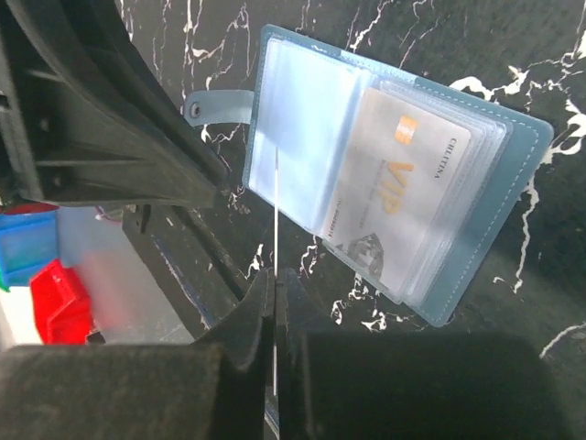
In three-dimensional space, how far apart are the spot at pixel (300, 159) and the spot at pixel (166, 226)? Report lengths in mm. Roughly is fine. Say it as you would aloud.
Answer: two hundred thirty-seven millimetres
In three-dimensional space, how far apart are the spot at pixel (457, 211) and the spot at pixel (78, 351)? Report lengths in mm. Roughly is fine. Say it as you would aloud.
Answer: one hundred sixty-one millimetres
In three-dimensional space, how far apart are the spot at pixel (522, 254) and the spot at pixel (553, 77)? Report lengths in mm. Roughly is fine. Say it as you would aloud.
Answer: sixty-seven millimetres
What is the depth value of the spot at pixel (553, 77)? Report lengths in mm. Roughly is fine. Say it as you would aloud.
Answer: one hundred forty millimetres
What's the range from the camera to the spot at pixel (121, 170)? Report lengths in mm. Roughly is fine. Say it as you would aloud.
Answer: one hundred eighty-nine millimetres
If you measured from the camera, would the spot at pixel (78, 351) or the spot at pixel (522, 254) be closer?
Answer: the spot at pixel (78, 351)
